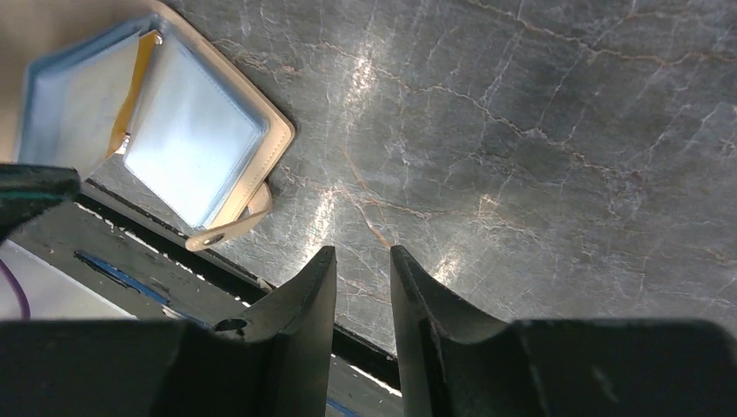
(1) How far is the card holder at <142, 87> displaced sideways from the gripper fingers (inches)? Return JSON. Count right as positive.
Solution: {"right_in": -4}
(2) Along the gripper's forward direction, how far do the fingertips have left to the card holder at <142, 87> (inches)? Return JSON.
Solution: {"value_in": 3}
